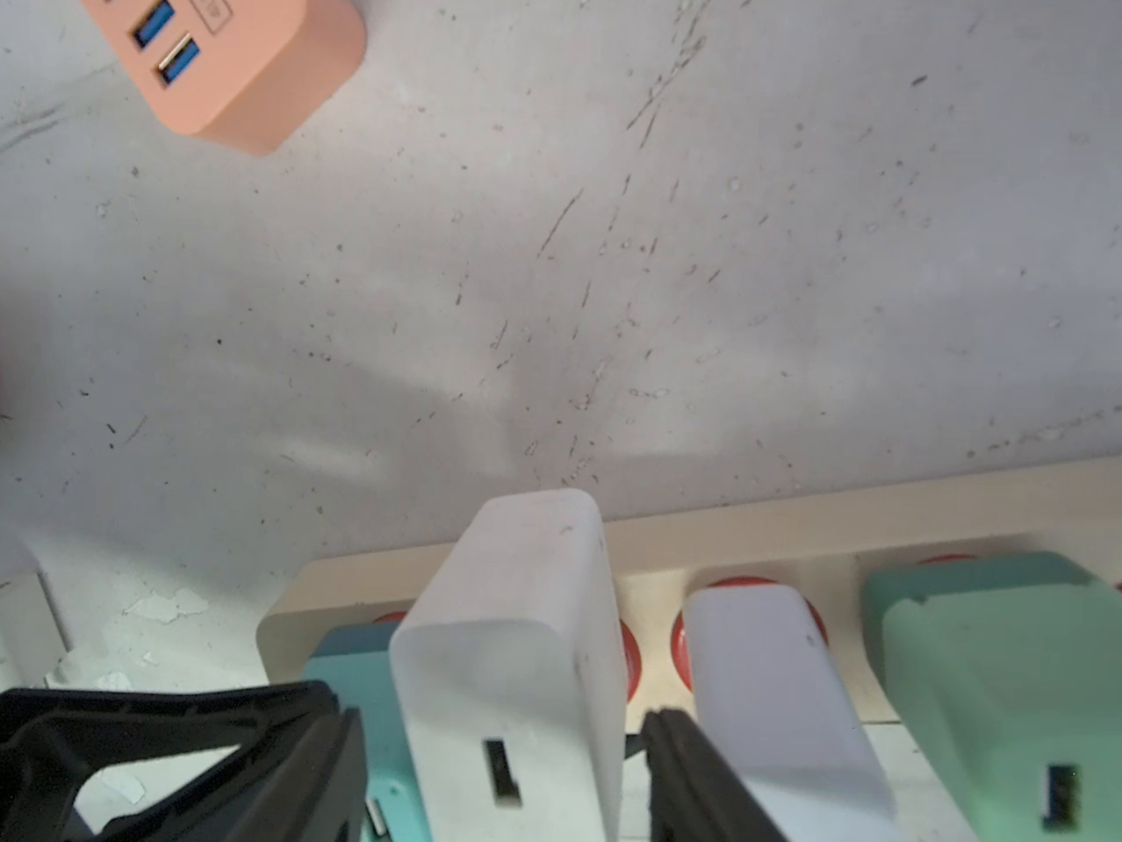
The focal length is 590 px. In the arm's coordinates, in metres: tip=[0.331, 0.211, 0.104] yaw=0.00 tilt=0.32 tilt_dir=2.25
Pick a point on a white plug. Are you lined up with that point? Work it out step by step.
White plug: at (509, 643)
Where the gripper would land: (506, 722)
Error right in the image ≈ 0.000 m
Error up in the image ≈ 0.014 m
Image right, in the arm's axes = (cos(yaw), sin(yaw)) = (cos(0.00), sin(0.00)) = (1.000, 0.000)
Image up, in the arm's axes = (-sin(yaw), cos(yaw)) = (0.000, 1.000)
Move = error right × image right + error up × image up = 0.000 × (1.000, 0.000) + 0.014 × (0.000, 1.000) = (0.000, 0.014) m
Target = tip + move = (0.331, 0.211) + (0.000, 0.014) = (0.331, 0.225) m
Length of the move = √(0.000² + 0.014²) = 0.014 m
Lined up (within 0.02 m)? 0.014 < 0.02, so yes
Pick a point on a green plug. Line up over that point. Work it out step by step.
Green plug: at (1095, 744)
Where the gripper would land: (506, 722)
Error right in the image ≈ 0.088 m
Error up in the image ≈ 0.005 m, ignoring height (the point only appears below the landing spot because of the viewpoint)
Image right, in the arm's axes = (cos(yaw), sin(yaw)) = (cos(0.00), sin(0.00)) = (1.000, 0.000)
Image up, in the arm's axes = (-sin(yaw), cos(yaw)) = (0.000, 1.000)
Move = error right × image right + error up × image up = 0.088 × (1.000, 0.000) + 0.005 × (0.000, 1.000) = (0.088, 0.005) m
Target = tip + move = (0.331, 0.211) + (0.088, 0.005) = (0.419, 0.216) m
Length of the move = √(0.088² + 0.005²) = 0.088 m
Lined up to begin with (within 0.02 m)? 0.088 ≥ 0.02, so no
